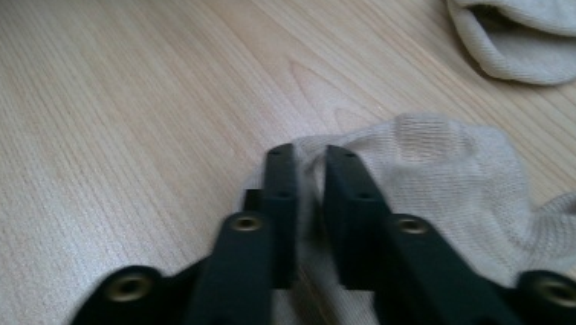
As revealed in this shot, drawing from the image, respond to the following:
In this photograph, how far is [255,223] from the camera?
0.226 feet

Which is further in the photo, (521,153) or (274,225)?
(521,153)

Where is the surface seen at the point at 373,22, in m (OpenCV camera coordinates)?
(0.042, -0.069, 0.164)

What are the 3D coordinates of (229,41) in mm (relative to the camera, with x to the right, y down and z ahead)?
(-26, -55, 150)

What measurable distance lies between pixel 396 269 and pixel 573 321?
26 mm

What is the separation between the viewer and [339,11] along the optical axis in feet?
0.543

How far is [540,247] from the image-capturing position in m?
0.084

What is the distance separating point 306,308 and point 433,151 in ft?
0.186

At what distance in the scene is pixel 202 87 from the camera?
13.6cm

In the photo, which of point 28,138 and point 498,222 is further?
point 28,138

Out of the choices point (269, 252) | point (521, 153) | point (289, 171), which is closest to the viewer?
point (269, 252)

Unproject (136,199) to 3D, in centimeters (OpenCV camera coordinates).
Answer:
(-5.1, 1.2, 11.1)

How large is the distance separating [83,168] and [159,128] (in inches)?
1.16

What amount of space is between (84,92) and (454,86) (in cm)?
15.6

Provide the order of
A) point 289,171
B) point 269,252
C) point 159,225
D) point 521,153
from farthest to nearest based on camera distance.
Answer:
point 521,153 > point 159,225 > point 289,171 > point 269,252

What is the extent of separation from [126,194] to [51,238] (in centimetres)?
2.5

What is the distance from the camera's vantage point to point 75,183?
112 mm

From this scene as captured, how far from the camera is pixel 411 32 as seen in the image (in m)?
0.162

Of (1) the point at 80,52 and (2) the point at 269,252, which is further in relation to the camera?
(1) the point at 80,52

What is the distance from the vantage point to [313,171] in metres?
0.101

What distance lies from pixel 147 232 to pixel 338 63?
104 mm

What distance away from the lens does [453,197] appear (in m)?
0.089

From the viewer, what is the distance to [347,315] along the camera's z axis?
84 millimetres
